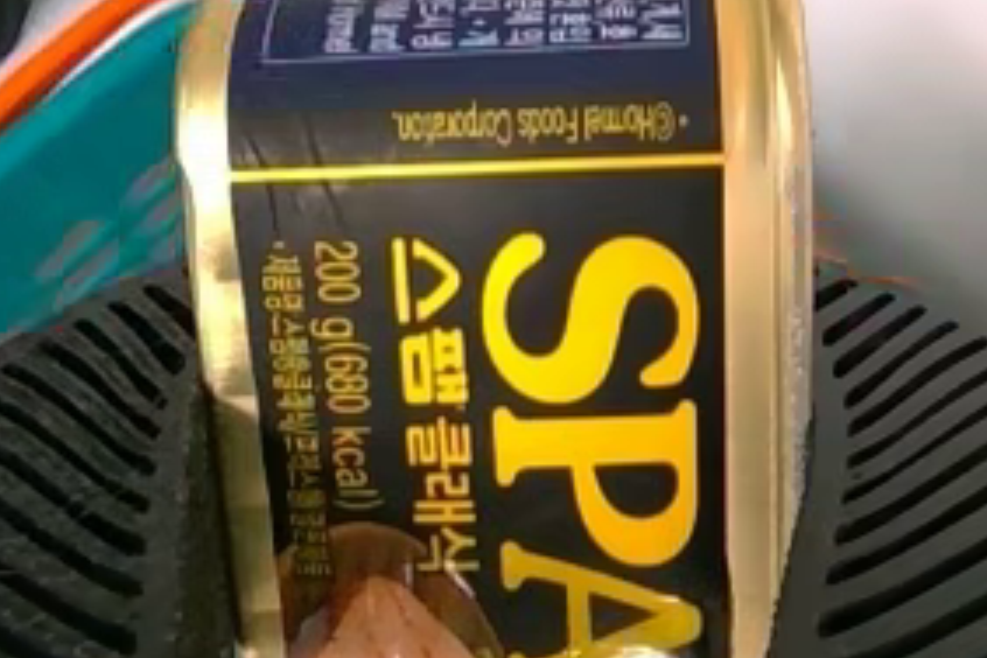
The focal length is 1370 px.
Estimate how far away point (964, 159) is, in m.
0.50
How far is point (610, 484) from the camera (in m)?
0.11
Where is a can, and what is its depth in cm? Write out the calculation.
Location: (502, 190)
Opposite edges: (221, 458), (807, 419)
Size in pixels = sqrt((807 - 221)**2 + (458 - 419)**2) = 587 px
True size ~ 4.7 cm
Depth = focal length * true size / size in pixels = 1370 * 4.7 / 587 = 11.0 cm
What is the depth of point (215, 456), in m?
0.11
